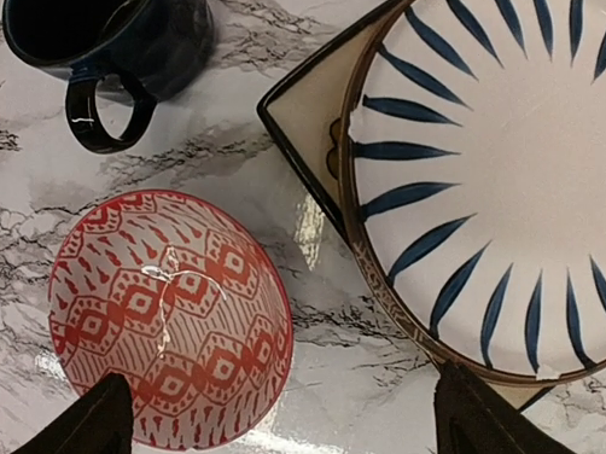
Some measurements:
To get the red bowl @ (173, 316) onto the mug, is the required image direction down or up?
Answer:
up
Should the robot shift its gripper right or left to make more space between the gripper and the mug?
Answer:
right
Pretend the robot grabs the dark square plate @ (303, 118) and brings it to the striped plate @ (516, 164). Does the gripper carry it left or right in the frame?
Answer:
right
In the photo, is the striped plate @ (516, 164) further right or further left than the red bowl @ (173, 316)?
Answer:
right
is the striped plate @ (516, 164) down or up from the red bowl @ (173, 316) in the frame
Answer:
up
With respect to the picture, does the dark square plate @ (303, 118) head down or up to reach the mug?
Answer:
up
Is it true that advancing the gripper 200 mm would make its fingertips undershoot the striped plate @ (516, 164)?
Answer:
Nope
